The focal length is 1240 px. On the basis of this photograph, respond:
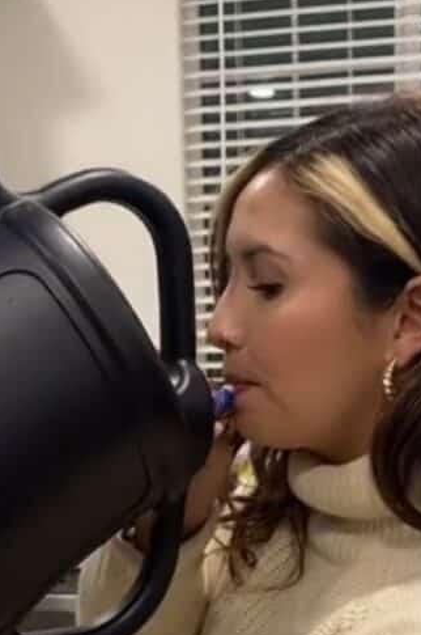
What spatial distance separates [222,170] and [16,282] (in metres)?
2.43

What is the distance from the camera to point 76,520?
0.67 meters

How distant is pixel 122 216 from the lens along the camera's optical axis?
3044mm

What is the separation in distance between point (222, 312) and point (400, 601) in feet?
0.76

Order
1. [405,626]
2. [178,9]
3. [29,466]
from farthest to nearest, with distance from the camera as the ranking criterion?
[178,9]
[405,626]
[29,466]

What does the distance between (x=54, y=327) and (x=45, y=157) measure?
98.1 inches

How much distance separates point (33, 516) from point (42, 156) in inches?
99.2

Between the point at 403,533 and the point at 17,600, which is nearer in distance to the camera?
the point at 17,600

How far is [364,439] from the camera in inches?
34.7

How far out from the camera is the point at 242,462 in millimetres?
1033

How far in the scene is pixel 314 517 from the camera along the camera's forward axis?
3.04 ft

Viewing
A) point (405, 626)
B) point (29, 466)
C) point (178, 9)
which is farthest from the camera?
point (178, 9)

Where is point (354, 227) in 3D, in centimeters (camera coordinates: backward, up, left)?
(-84, 6, -10)

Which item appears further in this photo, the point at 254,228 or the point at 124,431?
the point at 254,228

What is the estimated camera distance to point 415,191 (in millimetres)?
852

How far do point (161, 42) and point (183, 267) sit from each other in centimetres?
234

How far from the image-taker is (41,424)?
0.64 m

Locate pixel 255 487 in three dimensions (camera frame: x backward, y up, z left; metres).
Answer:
(-1.01, -0.14, -0.04)

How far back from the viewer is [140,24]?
3.02 m

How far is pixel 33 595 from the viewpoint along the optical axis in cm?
67

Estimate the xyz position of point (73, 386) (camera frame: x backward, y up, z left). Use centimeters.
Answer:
(-65, -4, 7)

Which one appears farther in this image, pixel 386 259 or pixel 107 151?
pixel 107 151

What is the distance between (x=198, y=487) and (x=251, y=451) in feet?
0.26
